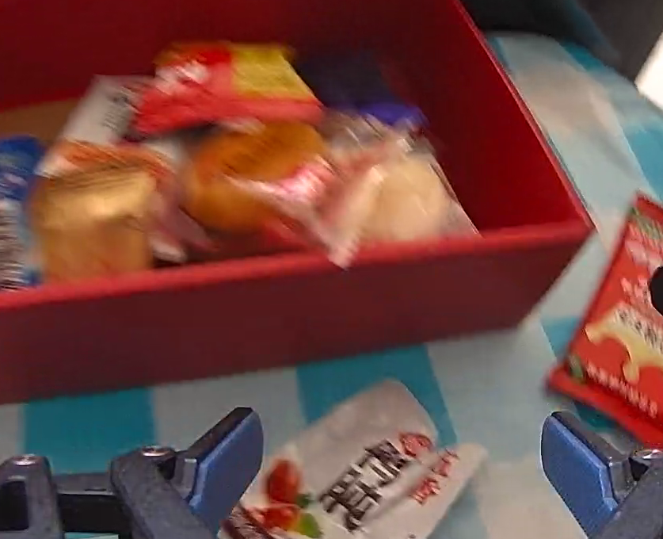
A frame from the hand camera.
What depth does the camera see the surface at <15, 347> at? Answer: 16.7 centimetres
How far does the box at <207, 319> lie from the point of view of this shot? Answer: 17.9 centimetres
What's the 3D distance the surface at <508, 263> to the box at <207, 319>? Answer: 10.0 centimetres
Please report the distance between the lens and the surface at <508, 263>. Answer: 19.2 centimetres
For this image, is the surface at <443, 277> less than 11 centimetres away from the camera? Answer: no
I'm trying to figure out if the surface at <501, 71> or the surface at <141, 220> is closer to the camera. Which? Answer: the surface at <141, 220>
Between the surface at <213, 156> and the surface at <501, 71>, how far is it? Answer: 12.4 centimetres
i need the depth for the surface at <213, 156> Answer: 20.1 centimetres
